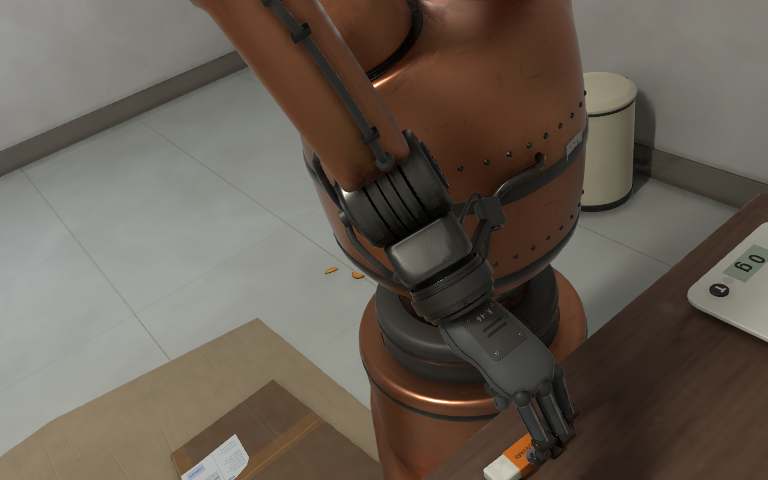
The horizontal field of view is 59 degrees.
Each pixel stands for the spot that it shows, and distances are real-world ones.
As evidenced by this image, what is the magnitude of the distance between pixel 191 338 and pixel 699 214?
157.6cm

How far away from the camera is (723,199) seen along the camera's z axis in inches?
80.78

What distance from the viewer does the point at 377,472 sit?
4.973ft

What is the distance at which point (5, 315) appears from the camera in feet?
7.527

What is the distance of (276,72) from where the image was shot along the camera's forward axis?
40.2 centimetres

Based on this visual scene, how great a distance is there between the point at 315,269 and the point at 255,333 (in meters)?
0.310

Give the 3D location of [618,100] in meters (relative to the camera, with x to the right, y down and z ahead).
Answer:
(0.673, -0.400, 1.936)

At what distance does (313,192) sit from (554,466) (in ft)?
6.789

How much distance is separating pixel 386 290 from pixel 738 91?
1.296 m

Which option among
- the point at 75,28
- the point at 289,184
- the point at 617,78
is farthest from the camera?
the point at 75,28

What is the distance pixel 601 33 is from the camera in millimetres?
2114

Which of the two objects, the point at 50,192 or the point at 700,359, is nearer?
the point at 700,359

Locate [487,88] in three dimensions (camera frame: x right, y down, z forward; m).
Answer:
(0.112, -0.164, 0.731)

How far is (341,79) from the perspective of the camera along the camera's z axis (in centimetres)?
41.5

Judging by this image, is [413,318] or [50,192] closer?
[413,318]

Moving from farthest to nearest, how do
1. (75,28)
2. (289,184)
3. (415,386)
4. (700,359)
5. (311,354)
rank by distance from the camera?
(75,28) > (289,184) > (311,354) > (415,386) > (700,359)

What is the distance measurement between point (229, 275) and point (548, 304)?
1.414m

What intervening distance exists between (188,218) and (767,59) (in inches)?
77.52

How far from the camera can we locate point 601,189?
2.092m

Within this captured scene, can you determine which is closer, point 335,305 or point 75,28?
point 335,305

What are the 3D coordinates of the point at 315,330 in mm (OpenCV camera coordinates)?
(-198, 261, 1947)

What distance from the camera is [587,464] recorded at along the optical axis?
565mm

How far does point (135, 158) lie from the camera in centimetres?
309.7
